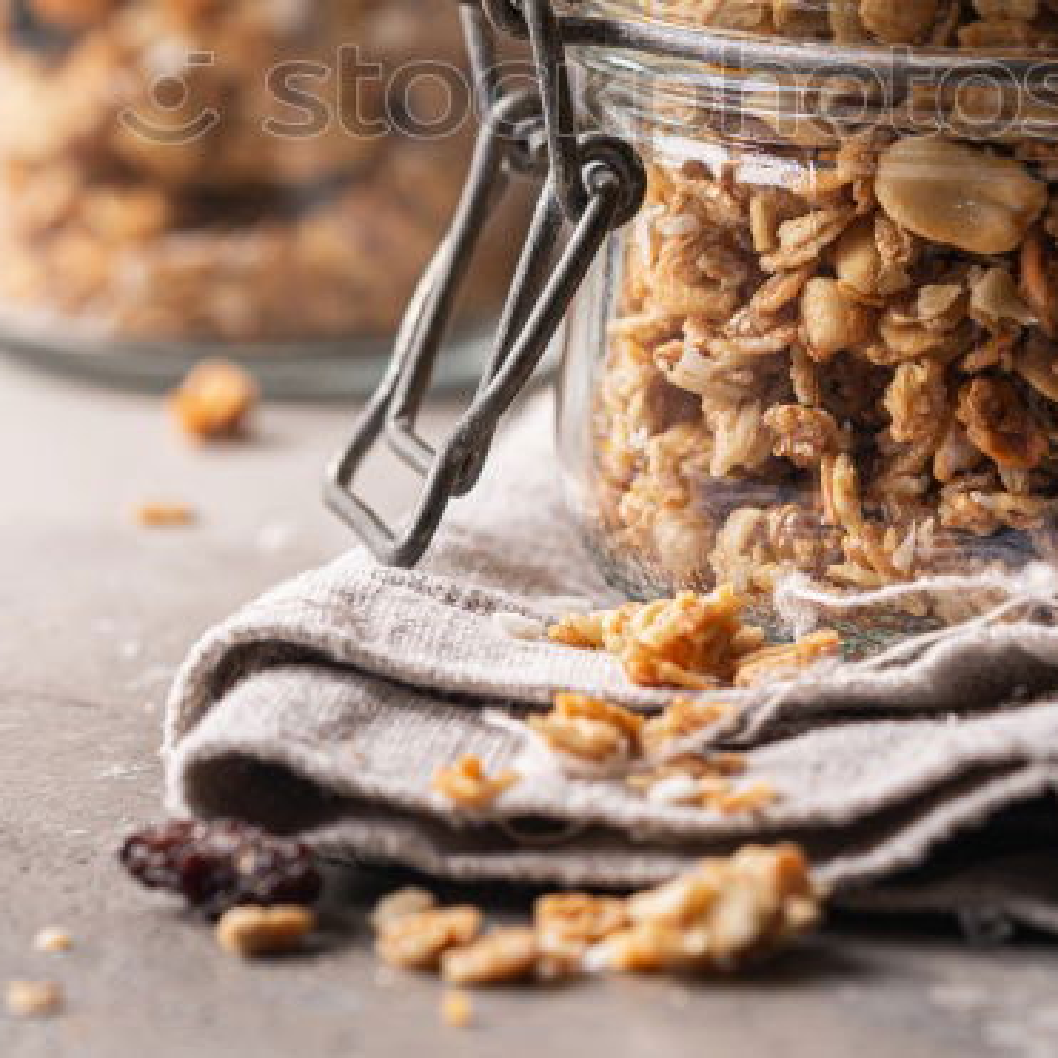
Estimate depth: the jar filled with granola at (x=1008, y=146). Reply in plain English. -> The jar filled with granola at (x=1008, y=146) lies at roughly 19.0 in from the camera.
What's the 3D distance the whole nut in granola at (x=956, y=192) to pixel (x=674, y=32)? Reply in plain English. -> Pixel (x=674, y=32) lies at a distance from the whole nut in granola at (x=956, y=192) of about 1.4 in.
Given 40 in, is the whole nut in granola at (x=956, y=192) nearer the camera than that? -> yes
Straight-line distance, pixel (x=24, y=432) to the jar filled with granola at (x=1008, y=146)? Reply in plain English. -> A string stretched from pixel (x=24, y=432) to the jar filled with granola at (x=1008, y=146) would measure 7.4 in.
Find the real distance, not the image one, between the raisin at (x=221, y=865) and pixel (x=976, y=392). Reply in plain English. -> Measured in 3D, the distance from the raisin at (x=221, y=865) to pixel (x=976, y=392) is 3.2 in.
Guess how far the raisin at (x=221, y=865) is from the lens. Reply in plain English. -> Seen from the camera, the raisin at (x=221, y=865) lies at a depth of 18.4 in.
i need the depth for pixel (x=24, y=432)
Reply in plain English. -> The distance between the lens and pixel (x=24, y=432) is 24.8 in.
